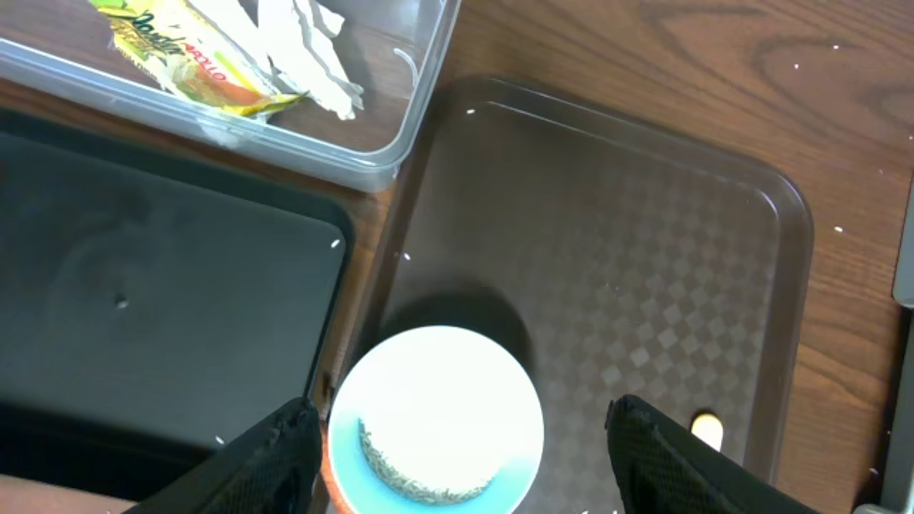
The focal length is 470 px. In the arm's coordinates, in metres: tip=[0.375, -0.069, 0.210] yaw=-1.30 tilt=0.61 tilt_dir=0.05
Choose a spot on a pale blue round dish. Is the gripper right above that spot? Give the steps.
Pale blue round dish: at (397, 344)
Going straight down, the gripper lands at: (410, 353)
Gap right in the image: about -0.009 m
Gap up in the image: about 0.006 m
Image right, in the arm's axes = (cos(yaw), sin(yaw)) = (cos(-1.30), sin(-1.30)) = (0.267, -0.964)
Image up, in the arm's axes = (-sin(yaw), cos(yaw)) = (0.964, 0.267)
Move = gap right * image right + gap up * image up = -0.009 * (0.267, -0.964) + 0.006 * (0.964, 0.267) = (0.003, 0.010) m
Goal = tip + move = (0.375, -0.069) + (0.003, 0.010) = (0.378, -0.059) m
Distance to move = sqrt(0.003^2 + 0.010^2) = 0.010 m
Lined up (within 0.02 m)? 0.010 < 0.02, so yes
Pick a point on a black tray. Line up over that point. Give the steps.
Black tray: at (594, 240)
Going straight down, the gripper lands at: (410, 353)
Gap right in the image: about 0.130 m
Gap up in the image: about 0.077 m
Image right, in the arm's axes = (cos(yaw), sin(yaw)) = (cos(-1.30), sin(-1.30)) = (0.267, -0.964)
Image up, in the arm's axes = (-sin(yaw), cos(yaw)) = (0.964, 0.267)
Move = gap right * image right + gap up * image up = 0.130 * (0.267, -0.964) + 0.077 * (0.964, 0.267) = (0.109, -0.105) m
Goal = tip + move = (0.375, -0.069) + (0.109, -0.105) = (0.484, -0.174) m
Distance to move = sqrt(0.109^2 + (-0.105)^2) = 0.151 m
Already lined up (within 0.02 m)? 0.151 >= 0.02, so no
